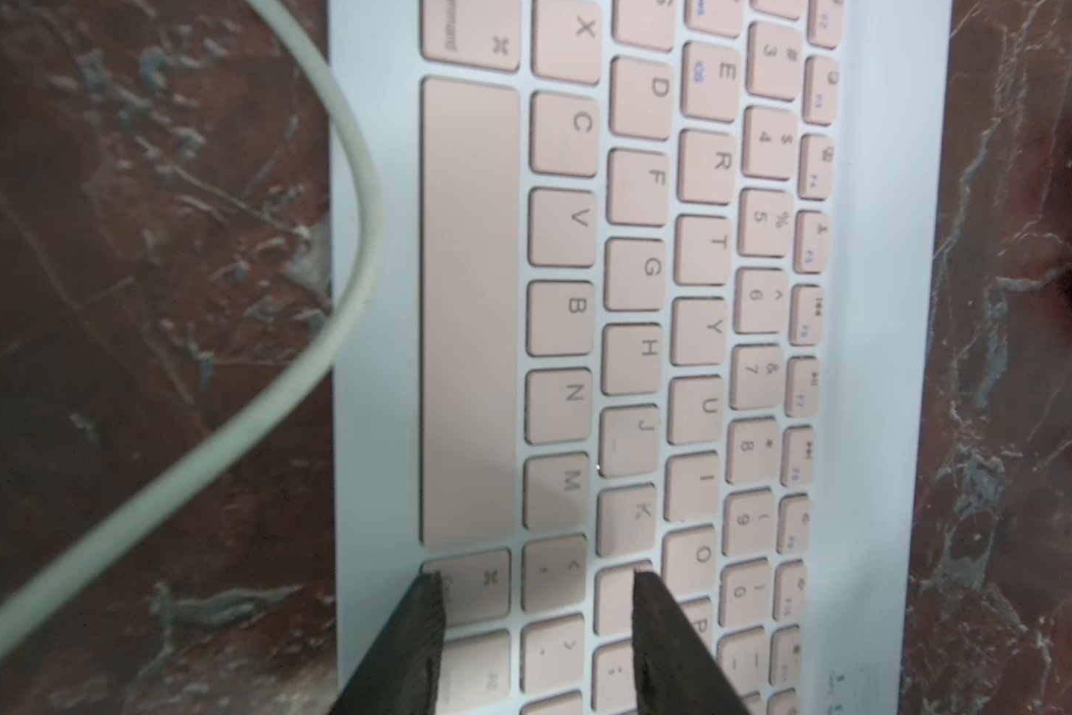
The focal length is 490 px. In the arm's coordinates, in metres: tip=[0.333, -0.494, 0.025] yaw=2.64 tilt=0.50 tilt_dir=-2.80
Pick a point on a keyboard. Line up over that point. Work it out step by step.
Keyboard: pixel (640, 66)
Going straight down, the gripper lands at: (519, 566)
Gap right in the picture ≈ 0.028 m
Gap up in the picture ≈ 0.097 m
Picture right, in the arm's axes = (cos(yaw), sin(yaw)) = (cos(2.64), sin(2.64)) = (-0.877, 0.481)
Picture up, in the arm's axes = (-sin(yaw), cos(yaw)) = (-0.481, -0.877)
Move = gap right × picture right + gap up × picture up = 0.028 × (-0.877, 0.481) + 0.097 × (-0.481, -0.877) = (-0.071, -0.072) m
New position = tip + move = (0.333, -0.494) + (-0.071, -0.072) = (0.262, -0.566) m
Length of the move = √((-0.071)² + (-0.072)²) = 0.101 m
Lined up to begin with (within 0.02 m)? 0.101 ≥ 0.02, so no
